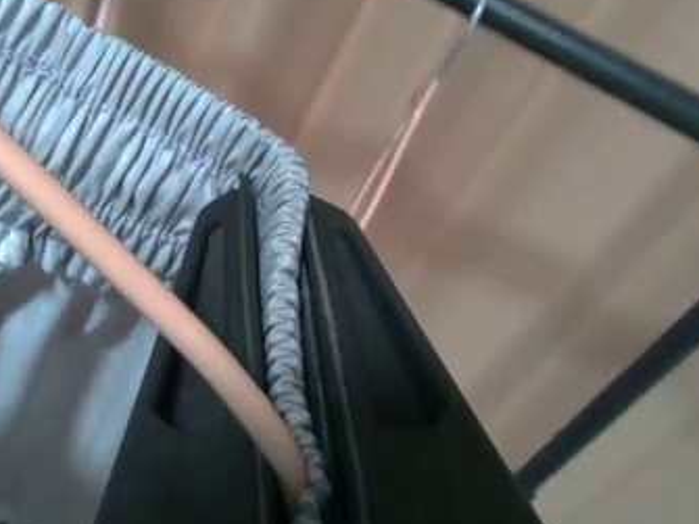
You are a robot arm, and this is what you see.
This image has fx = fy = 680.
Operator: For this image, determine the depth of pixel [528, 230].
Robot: Approximately 76.1 cm.
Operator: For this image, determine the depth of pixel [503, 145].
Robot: Approximately 71.6 cm.
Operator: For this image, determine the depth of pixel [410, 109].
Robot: Approximately 71.5 cm.
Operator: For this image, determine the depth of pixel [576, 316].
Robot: Approximately 80.2 cm.
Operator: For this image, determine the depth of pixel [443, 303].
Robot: Approximately 83.6 cm.
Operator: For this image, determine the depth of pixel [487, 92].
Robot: Approximately 68.8 cm.
